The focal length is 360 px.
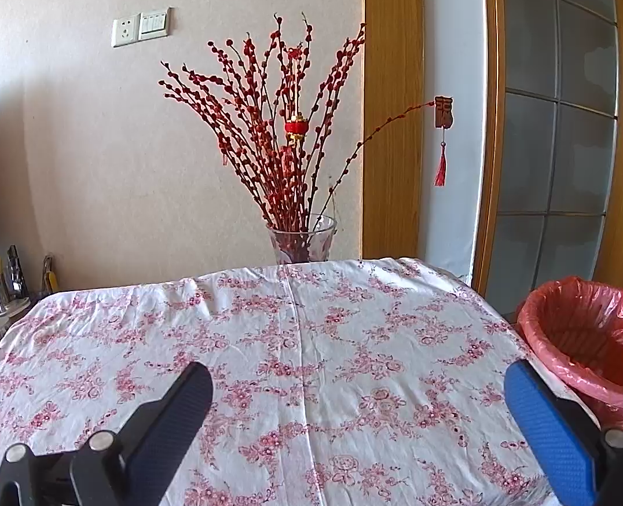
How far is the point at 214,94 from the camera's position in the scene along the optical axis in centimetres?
79.8

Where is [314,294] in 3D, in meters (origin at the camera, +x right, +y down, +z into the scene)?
(0.003, 0.056, 0.482)

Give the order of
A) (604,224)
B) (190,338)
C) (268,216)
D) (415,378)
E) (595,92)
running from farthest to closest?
1. (604,224)
2. (595,92)
3. (268,216)
4. (190,338)
5. (415,378)

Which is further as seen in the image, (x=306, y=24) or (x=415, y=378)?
(x=306, y=24)

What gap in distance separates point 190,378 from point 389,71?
0.899 metres

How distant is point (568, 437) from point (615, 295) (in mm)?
531

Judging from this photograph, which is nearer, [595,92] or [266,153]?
[266,153]

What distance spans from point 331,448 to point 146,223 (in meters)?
0.871

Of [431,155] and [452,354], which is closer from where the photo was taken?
[452,354]

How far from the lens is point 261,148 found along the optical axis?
558 millimetres

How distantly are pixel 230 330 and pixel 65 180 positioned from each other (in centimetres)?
84.9

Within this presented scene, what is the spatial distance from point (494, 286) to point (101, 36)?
5.753ft

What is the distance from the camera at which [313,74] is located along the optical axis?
0.823 meters

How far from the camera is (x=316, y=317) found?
1.402 feet

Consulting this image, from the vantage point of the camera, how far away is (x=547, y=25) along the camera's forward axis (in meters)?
1.016

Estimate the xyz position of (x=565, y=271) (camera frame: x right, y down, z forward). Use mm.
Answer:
(1246, 80, 1433)

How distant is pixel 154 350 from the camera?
0.366m

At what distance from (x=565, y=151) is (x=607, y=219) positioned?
1.492ft

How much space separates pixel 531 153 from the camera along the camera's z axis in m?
1.230

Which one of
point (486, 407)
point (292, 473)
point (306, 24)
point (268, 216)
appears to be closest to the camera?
point (292, 473)

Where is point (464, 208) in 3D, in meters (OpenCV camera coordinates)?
(0.444, -0.134, 0.971)

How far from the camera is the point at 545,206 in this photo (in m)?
1.315

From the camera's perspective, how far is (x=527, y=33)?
1.036m
